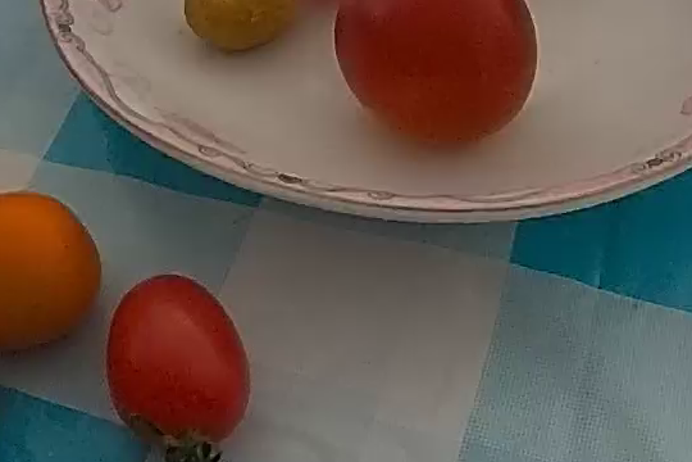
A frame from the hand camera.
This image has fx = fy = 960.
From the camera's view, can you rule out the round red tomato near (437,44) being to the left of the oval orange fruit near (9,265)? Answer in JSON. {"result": "yes"}
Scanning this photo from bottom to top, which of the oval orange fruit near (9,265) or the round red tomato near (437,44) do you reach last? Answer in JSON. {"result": "the round red tomato"}
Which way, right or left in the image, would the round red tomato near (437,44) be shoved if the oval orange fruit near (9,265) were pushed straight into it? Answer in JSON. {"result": "right"}
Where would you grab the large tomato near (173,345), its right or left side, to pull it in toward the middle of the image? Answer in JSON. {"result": "right"}
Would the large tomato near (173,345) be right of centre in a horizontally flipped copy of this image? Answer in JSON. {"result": "yes"}
